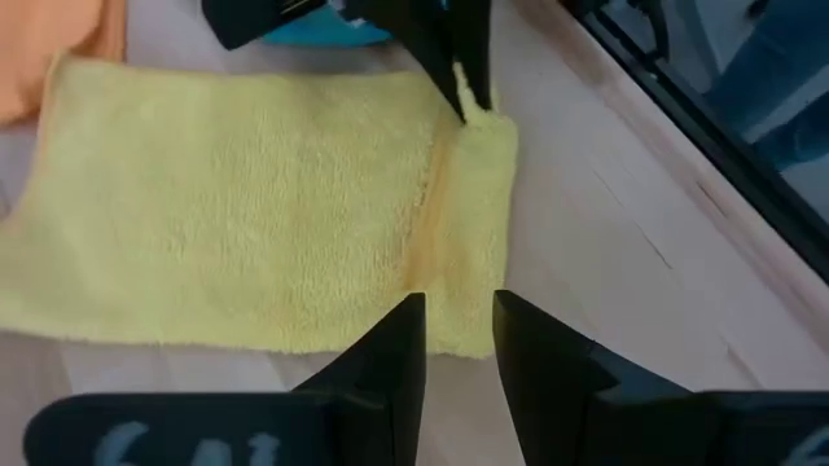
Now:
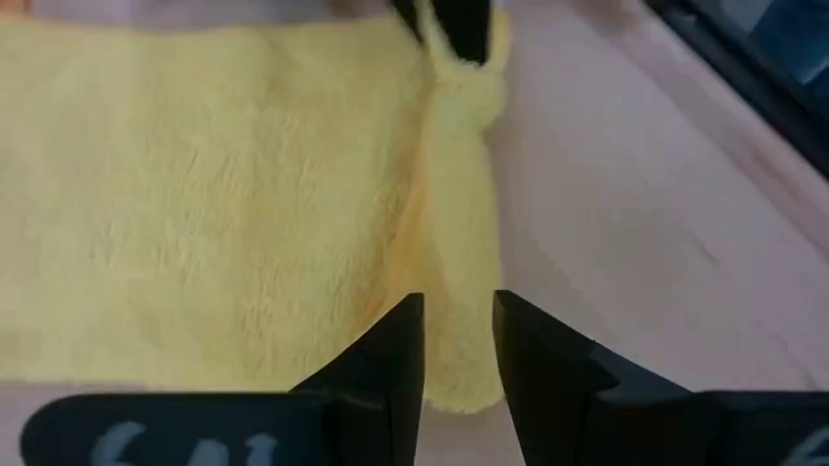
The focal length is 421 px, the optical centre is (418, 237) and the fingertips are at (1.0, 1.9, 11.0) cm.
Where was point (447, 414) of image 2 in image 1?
[455, 358]
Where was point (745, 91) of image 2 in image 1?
[696, 138]
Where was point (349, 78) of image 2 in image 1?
[374, 115]
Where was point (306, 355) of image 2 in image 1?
[342, 322]
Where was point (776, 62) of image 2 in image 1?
[721, 118]
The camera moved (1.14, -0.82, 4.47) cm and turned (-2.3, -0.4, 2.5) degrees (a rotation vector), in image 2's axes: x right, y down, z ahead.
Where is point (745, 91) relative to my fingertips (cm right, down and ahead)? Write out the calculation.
In image 1: (696, 138)
Lens distortion: small
Without the rotation = (696, 138) rotated by (2.3, 0.4, -2.5) degrees = (698, 107)
Parallax in x = 698 - 745 = -47 px
Pixels from centre = 698 - 418 = 280 px
Depth = (focal length * move right - pixels from centre * move ahead) / parallax = (421 * 1.14 - 280 * 4.47) / (-47) = (479.94 - 1251.6) / (-47) = -771.66 / (-47) = 16.4 cm
Right of the camera ~ 12.9 cm
Down from the camera ~ -5.8 cm
Offset = (right, down, depth) - fingertips = (12.9, -5.8, 16.4) - (1.0, 1.9, 11.0) = (11.9, -7.7, 5.4) cm
Between the fingers? no
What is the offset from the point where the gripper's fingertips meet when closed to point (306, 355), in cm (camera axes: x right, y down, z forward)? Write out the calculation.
In image 1: (342, 322)
Lens distortion: small
Without the rotation = (342, 322) rotated by (2.3, 0.4, -2.5) degrees = (349, 308)
Parallax in y = 308 - 355 = -47 px
Pixels from centre = 308 - 237 = 71 px
Depth = (focal length * move down - pixels from centre * move ahead) / parallax = (421 * (-0.82) - 71 * 4.47) / (-47) = (-345.22 - 317.37) / (-47) = -662.59 / (-47) = 14.1 cm
Right of the camera = (x - centre x) * depth / focal length = (306 - 418) * 14.1 / 421 = -3.8 cm
Down from the camera = (y - centre y) * depth / focal length = (355 - 237) * 14.1 / 421 = 4.0 cm
Offset = (right, down, depth) - fingertips = (-3.8, 4.0, 14.1) - (1.0, 1.9, 11.0) = (-4.8, 2.1, 3.1) cm
Between the fingers? no
